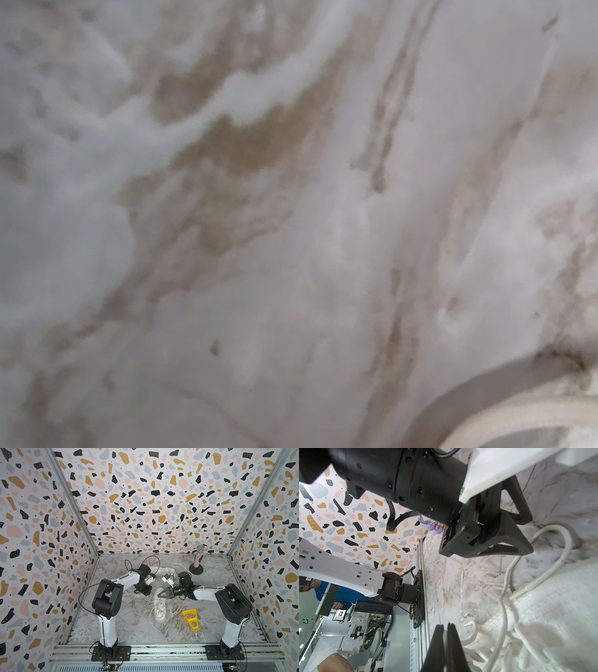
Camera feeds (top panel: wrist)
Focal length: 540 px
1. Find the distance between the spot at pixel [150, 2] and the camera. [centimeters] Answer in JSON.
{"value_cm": 9.4}
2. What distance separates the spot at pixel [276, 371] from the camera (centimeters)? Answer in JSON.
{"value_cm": 9.5}
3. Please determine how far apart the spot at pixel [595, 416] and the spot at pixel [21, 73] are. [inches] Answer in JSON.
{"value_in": 3.9}
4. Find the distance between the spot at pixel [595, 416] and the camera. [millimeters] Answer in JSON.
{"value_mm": 78}
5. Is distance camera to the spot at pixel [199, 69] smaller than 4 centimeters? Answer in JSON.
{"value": false}
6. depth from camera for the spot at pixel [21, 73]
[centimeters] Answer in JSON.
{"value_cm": 9.8}
